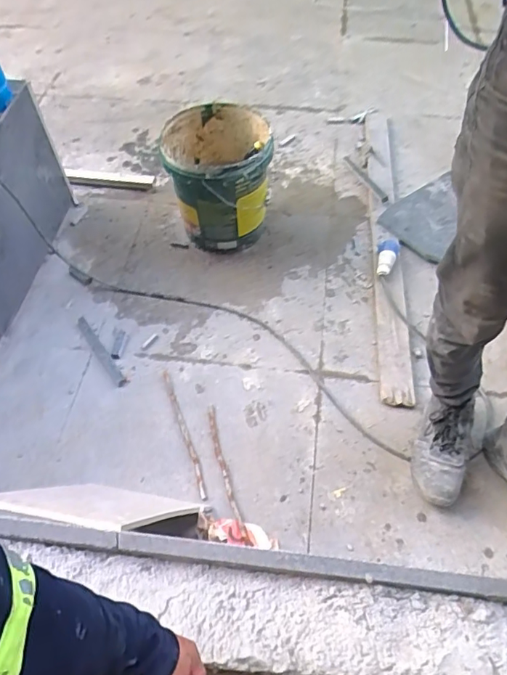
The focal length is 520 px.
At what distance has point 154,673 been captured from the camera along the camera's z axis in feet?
1.757

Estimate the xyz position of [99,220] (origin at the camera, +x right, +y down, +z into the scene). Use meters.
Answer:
(-0.467, -0.356, 1.567)

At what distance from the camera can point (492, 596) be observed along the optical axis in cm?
66.2

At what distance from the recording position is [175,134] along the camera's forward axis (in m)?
1.334

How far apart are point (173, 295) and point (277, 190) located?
48.9cm

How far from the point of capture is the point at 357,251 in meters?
1.445

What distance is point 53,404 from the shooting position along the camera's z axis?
1.248m

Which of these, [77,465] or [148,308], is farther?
[148,308]

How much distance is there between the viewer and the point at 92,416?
1.219 meters

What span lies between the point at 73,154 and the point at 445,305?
1.387 m

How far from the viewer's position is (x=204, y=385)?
4.118 feet

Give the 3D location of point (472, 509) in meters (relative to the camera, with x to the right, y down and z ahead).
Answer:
(0.457, 0.360, 1.076)

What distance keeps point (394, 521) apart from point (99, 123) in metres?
1.571

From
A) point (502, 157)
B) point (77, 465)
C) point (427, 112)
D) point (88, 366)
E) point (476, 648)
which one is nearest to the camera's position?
point (502, 157)

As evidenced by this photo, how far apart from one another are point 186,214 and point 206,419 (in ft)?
1.819

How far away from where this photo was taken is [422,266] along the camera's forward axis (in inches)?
57.07

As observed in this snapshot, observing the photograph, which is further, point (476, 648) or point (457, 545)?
point (457, 545)

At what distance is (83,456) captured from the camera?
1.166m

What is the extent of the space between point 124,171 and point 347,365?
96.2 centimetres

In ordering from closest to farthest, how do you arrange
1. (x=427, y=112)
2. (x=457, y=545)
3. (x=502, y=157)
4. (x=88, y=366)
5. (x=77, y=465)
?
(x=502, y=157) < (x=457, y=545) < (x=77, y=465) < (x=88, y=366) < (x=427, y=112)

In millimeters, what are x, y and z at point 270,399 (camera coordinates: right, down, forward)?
(41, 149, 1235)

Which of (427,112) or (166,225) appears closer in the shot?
(166,225)

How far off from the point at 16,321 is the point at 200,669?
1.045m
